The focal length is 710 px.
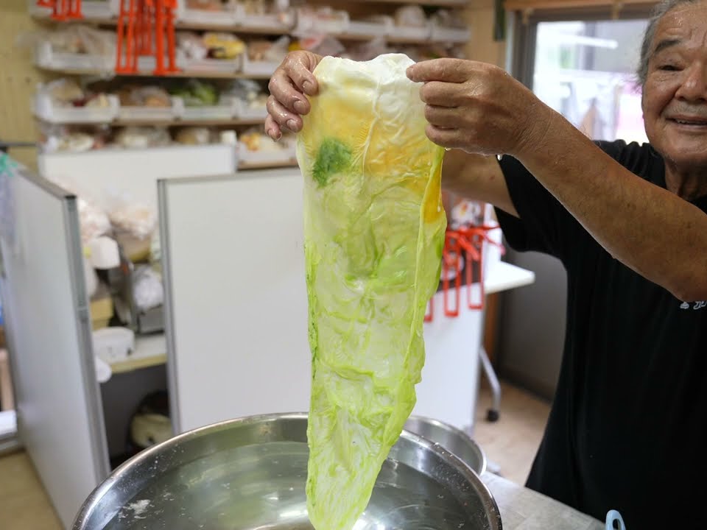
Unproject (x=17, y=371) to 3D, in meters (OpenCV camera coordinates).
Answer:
(-1.48, 0.47, 3.24)

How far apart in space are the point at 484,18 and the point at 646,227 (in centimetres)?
354

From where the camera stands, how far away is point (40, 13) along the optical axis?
321 cm

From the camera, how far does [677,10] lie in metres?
1.14

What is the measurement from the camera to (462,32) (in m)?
4.17

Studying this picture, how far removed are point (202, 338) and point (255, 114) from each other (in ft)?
6.03

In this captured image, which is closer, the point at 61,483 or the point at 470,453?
the point at 470,453

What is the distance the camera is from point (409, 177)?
3.17 feet

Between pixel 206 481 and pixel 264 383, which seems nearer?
pixel 206 481

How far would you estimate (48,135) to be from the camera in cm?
346

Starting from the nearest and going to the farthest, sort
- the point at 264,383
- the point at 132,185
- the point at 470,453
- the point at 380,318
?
1. the point at 380,318
2. the point at 470,453
3. the point at 264,383
4. the point at 132,185

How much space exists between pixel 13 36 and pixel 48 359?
1697 mm

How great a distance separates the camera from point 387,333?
1027 mm

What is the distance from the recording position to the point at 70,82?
135 inches

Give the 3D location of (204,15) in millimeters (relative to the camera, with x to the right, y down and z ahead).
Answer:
(-706, -1189, 3443)

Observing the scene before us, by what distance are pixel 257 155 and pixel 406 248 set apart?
2.94 m

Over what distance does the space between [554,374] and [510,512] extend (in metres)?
2.89

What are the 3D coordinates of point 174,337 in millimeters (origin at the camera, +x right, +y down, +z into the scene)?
(-552, 225, 2251)

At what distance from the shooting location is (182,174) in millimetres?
3281

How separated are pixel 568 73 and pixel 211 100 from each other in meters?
1.90

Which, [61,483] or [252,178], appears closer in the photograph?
[252,178]

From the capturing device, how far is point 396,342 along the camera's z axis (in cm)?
103

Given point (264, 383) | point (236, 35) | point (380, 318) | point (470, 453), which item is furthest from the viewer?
point (236, 35)
